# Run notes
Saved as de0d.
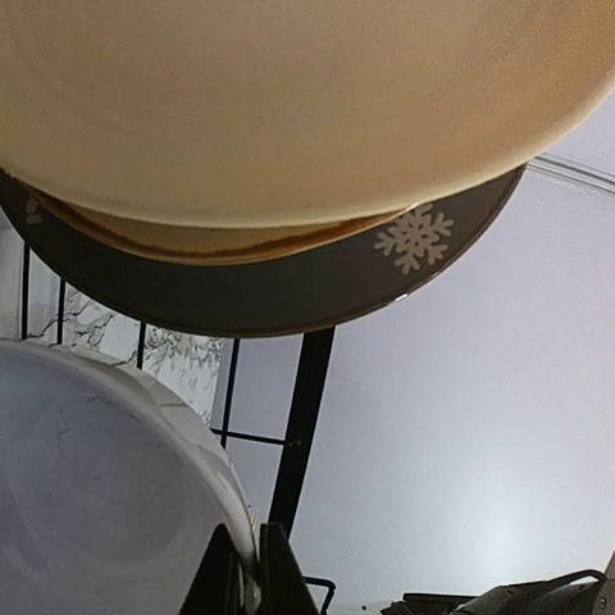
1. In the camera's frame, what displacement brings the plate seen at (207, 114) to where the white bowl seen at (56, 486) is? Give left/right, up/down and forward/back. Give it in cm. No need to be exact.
left by 6, then down by 10, then forward by 6
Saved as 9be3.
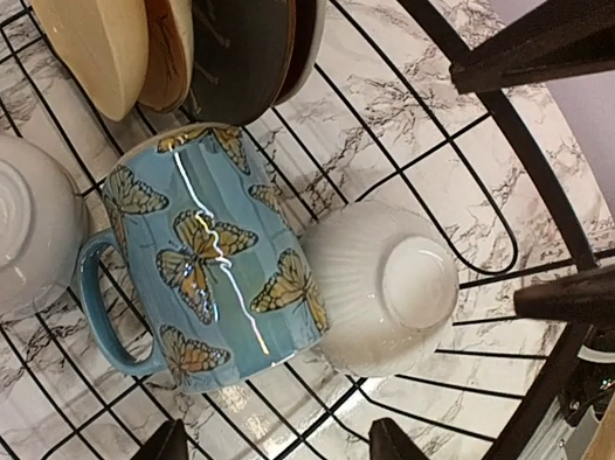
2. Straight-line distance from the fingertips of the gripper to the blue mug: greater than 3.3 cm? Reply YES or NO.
YES.
